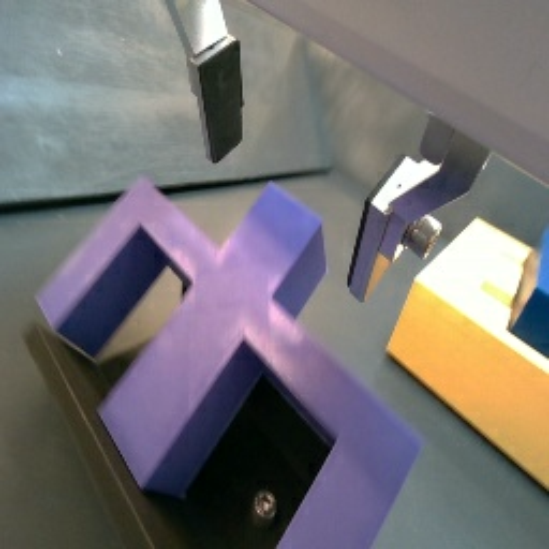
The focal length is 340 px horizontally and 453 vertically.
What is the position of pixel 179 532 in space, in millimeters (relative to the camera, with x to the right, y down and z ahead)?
(-31, 67, 114)

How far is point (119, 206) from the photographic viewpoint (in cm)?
16.8

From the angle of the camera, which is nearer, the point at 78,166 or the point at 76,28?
the point at 78,166

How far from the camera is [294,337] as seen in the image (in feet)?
0.393

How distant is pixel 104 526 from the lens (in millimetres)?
129

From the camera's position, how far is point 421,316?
0.234 metres

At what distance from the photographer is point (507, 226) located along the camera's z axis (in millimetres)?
435

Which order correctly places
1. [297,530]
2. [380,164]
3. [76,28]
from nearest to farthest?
[297,530], [76,28], [380,164]

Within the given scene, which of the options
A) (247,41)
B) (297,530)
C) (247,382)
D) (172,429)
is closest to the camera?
(297,530)

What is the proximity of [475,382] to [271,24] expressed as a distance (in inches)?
19.22

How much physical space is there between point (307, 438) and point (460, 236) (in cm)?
25.1

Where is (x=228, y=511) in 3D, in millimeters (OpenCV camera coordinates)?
(-17, 75, 139)

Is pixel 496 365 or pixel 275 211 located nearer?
pixel 275 211

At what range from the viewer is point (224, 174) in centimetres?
39.7

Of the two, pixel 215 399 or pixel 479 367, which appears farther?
pixel 479 367

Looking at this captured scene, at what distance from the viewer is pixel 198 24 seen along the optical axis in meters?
0.132

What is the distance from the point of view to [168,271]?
0.255m

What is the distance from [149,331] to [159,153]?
18.2 cm

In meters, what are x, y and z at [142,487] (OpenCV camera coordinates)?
(-0.042, 0.054, 0.112)

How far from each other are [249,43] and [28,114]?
31.8 cm

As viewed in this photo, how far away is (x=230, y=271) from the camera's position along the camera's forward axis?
0.451 ft

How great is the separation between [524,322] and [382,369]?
0.090 m

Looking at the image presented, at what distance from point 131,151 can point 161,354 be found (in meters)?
0.237
